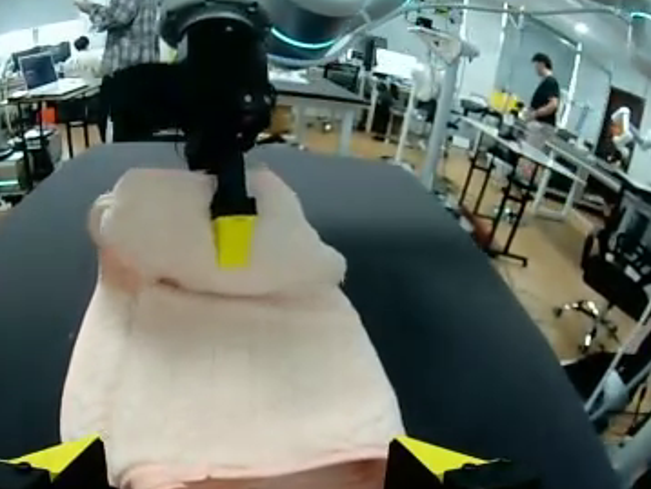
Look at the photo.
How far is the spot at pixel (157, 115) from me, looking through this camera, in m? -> Around 0.247 m
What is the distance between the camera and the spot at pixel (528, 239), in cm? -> Around 276.8 cm
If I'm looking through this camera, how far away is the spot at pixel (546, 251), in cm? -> Around 265.1 cm
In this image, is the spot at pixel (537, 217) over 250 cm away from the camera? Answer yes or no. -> Yes
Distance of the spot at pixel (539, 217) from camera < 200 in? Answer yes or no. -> Yes
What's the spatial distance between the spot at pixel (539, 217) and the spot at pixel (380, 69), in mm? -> Around 2232 mm
